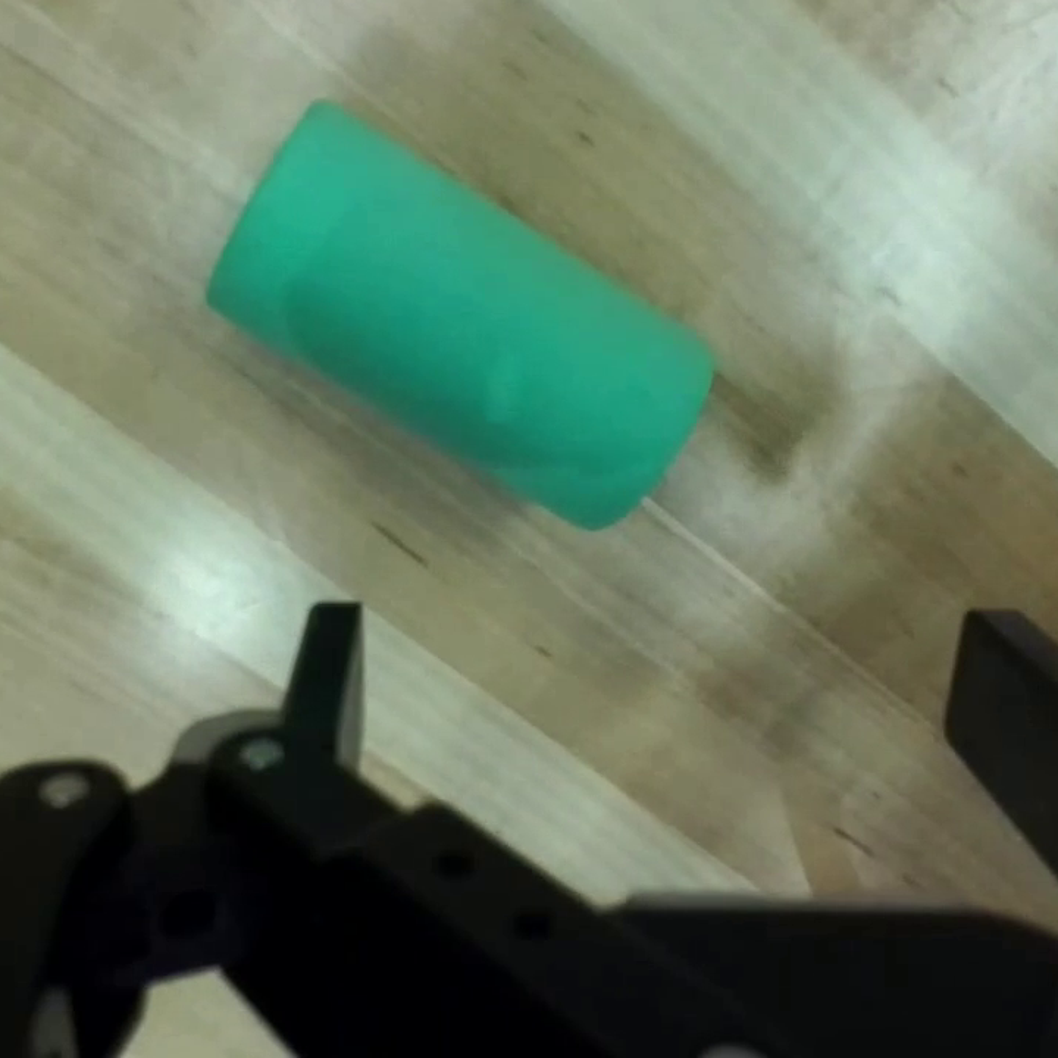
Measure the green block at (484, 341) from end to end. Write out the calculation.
Actual size: about 7.4 cm
Edges: (253, 194), (673, 462)
Size in the image = sqrt((673 - 253)^2 + (462 - 194)^2) = 498 px
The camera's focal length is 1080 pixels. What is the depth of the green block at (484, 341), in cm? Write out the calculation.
Distance from the camera = focal length * actual size / size in the image = 1080 * 7.4 / 498 = 16.0 cm
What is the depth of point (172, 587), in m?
0.217
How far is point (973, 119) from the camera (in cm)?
18.2
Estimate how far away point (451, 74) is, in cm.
18.1
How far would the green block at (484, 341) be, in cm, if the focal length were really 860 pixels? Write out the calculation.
Distance from the camera = focal length * actual size / size in the image = 860 * 7.4 / 498 = 12.8 cm
